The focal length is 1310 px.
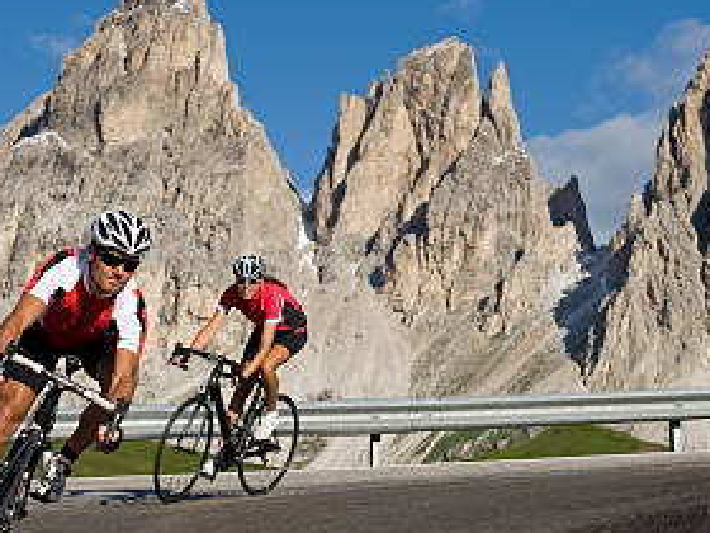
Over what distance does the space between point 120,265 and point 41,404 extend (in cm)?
86

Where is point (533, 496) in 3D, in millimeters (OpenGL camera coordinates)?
(1541, -1980, -11219)

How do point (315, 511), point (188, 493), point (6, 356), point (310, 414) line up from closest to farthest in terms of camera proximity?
point (6, 356)
point (315, 511)
point (188, 493)
point (310, 414)

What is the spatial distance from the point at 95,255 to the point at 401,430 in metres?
12.6

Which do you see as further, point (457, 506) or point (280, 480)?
point (280, 480)

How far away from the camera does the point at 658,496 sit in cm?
1081

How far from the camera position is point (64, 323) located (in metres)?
7.31

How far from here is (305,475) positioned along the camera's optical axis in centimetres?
1501

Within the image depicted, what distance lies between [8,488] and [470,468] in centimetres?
991

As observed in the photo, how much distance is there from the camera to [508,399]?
1877 centimetres

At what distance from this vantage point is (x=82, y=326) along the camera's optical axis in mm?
7329

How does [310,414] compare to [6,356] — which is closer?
[6,356]

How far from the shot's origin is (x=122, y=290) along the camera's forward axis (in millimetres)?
7342

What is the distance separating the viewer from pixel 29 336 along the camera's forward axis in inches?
294

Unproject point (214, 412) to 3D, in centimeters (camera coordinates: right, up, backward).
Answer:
(-140, -145, -1294)

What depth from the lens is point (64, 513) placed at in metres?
10.3

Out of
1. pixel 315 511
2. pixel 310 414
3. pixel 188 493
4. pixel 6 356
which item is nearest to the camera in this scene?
pixel 6 356

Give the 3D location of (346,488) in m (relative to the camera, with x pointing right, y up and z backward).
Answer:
(-0.09, -2.23, -13.09)

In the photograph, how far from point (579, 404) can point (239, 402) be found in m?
8.06

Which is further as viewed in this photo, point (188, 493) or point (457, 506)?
point (188, 493)

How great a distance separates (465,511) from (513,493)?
5.13 feet

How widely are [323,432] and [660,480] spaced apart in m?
6.77

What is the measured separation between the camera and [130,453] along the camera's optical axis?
23714mm
